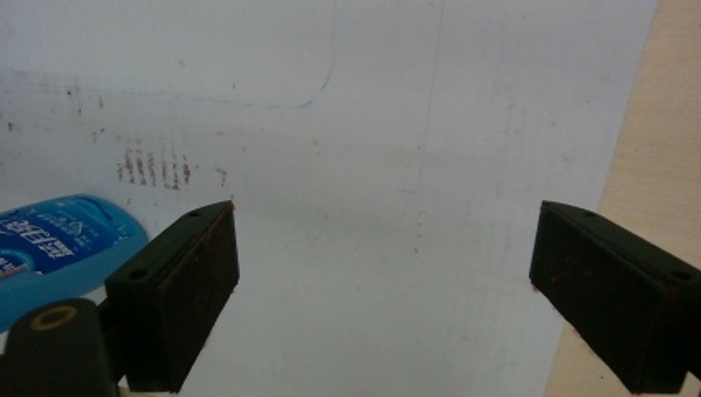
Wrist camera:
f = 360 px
From the viewpoint of this photo, the surface at (617, 280) is seven centimetres away.
From the viewpoint of this photo, the surface at (356, 300) is twenty-nine centimetres away.
From the viewpoint of this photo, the surface at (615, 179) is twenty-four centimetres away.
From the viewpoint of this photo, the surface at (235, 111) is twenty-eight centimetres away.
From the viewpoint of this photo, the surface at (571, 351) is twenty-seven centimetres away.
From the viewpoint of this photo, the surface at (318, 42) is twenty-five centimetres away.
The direct distance between the surface at (615, 179) and the surface at (429, 151) works out to twelve centimetres.
From the viewpoint of this photo, the surface at (429, 151) is twenty-five centimetres away.
